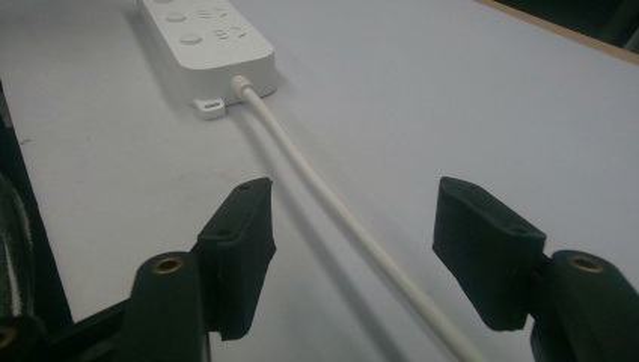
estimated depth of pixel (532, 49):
14.0 inches
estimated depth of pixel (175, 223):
6.6 inches
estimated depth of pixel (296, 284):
5.9 inches
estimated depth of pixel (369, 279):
6.1 inches
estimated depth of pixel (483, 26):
15.4 inches
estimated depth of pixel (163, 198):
7.0 inches
